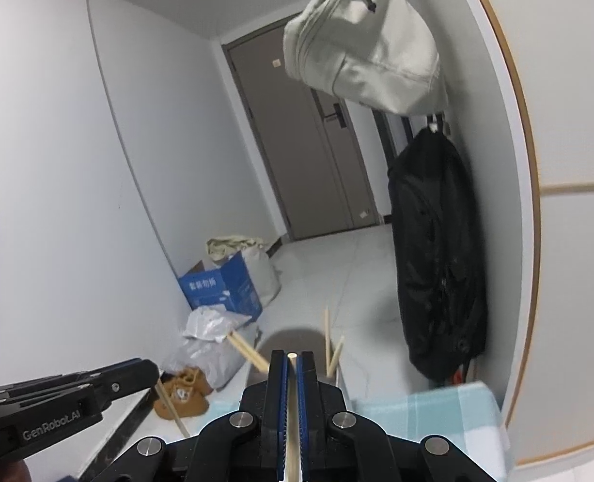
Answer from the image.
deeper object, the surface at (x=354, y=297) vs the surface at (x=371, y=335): The surface at (x=354, y=297).
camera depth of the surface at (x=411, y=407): 1.1 ft.
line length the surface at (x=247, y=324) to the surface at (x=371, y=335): 1.9 ft.
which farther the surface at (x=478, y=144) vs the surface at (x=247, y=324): The surface at (x=247, y=324).
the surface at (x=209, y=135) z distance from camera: 6.6 ft.
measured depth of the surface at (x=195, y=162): 6.0 ft.
